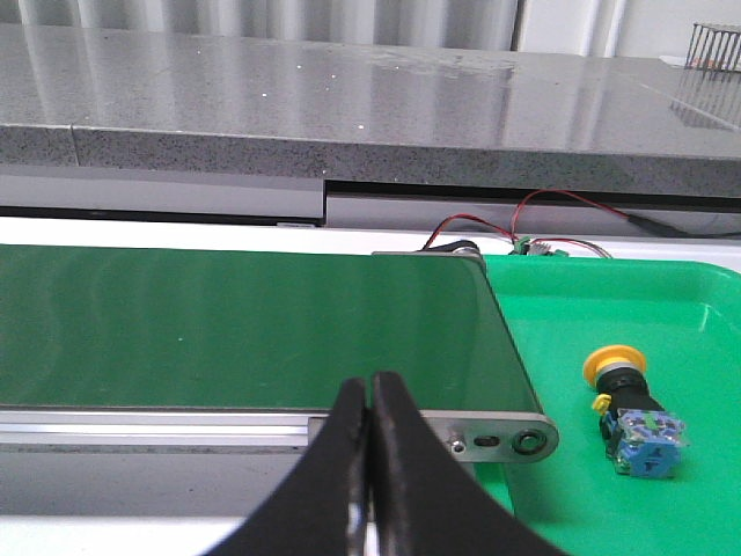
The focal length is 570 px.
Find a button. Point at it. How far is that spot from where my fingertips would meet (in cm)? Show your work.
Where the fingertips would meet: at (381, 421), depth ≈ 11.7 cm
Button: at (631, 407), depth ≈ 32.2 cm
Ahead = object depth − fingertip depth = 32.2 − 11.7 = 20.5 cm
Right of the fingertips ≈ 14.5 cm
Down from the fingertips ≈ 4.8 cm
Distance = √(ahead² + right² + down²) = √(20.5² + 14.5² + 4.8²) = 25.6 cm
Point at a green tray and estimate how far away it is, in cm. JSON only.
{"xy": [648, 300], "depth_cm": 47.1}
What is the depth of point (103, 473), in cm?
26.9
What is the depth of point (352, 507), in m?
0.070
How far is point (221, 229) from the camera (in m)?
0.555
